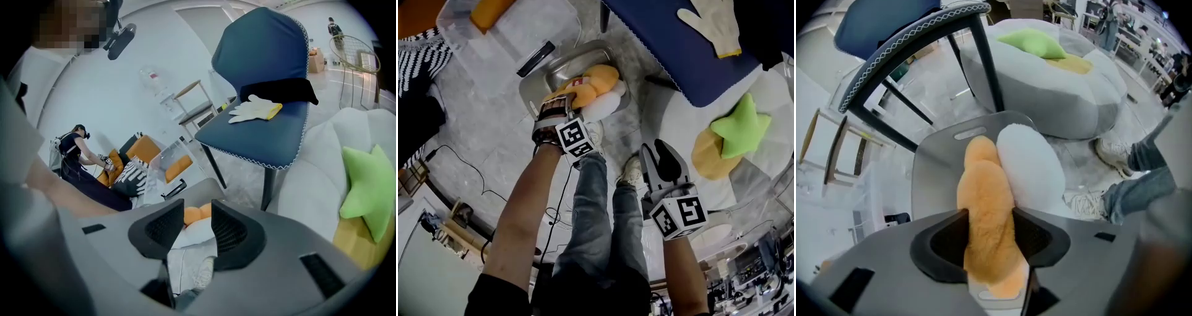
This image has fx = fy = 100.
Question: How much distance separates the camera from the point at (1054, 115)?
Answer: approx. 28.0 centimetres

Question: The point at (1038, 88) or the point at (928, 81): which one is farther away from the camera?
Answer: the point at (928, 81)

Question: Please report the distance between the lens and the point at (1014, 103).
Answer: approx. 29.0 centimetres

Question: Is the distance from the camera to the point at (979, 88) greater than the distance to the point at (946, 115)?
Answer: no

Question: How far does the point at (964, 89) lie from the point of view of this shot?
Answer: approx. 59.4 centimetres

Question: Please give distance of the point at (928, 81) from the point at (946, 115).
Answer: approx. 76.6 centimetres

